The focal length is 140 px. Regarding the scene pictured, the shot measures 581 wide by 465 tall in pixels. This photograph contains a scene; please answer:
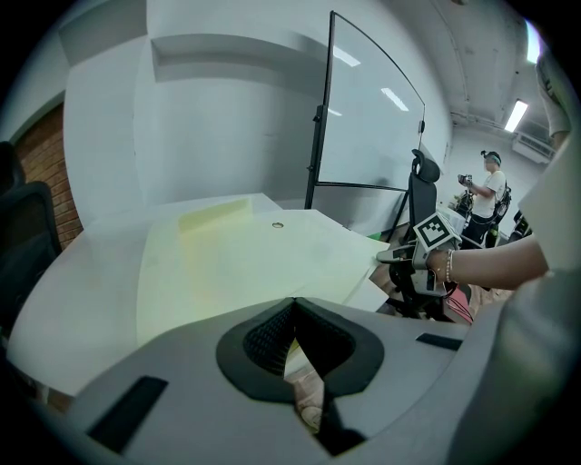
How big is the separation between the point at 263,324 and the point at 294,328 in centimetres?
4.4

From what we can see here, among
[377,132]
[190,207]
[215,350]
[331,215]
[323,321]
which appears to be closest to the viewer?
[215,350]

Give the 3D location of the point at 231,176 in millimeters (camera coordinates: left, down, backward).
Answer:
(311, -287, -662)

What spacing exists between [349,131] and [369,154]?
20.2 cm

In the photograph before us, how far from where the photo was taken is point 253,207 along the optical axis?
46.6cm

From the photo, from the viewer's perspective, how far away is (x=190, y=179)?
570 millimetres

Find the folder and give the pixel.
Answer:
[236, 264]

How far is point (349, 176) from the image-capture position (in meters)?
0.637

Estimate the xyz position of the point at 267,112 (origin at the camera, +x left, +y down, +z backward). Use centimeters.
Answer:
(11.6, -61.3, -56.9)

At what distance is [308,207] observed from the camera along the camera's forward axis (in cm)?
61.3

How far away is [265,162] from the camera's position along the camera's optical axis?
0.705 metres

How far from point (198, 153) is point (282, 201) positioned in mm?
550

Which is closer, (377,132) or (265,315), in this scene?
(265,315)

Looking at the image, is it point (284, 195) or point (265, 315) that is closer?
point (265, 315)

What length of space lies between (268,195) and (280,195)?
77 millimetres

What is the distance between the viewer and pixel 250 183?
729 millimetres

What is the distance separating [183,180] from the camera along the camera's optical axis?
1.825 ft

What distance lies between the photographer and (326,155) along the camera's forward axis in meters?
0.524
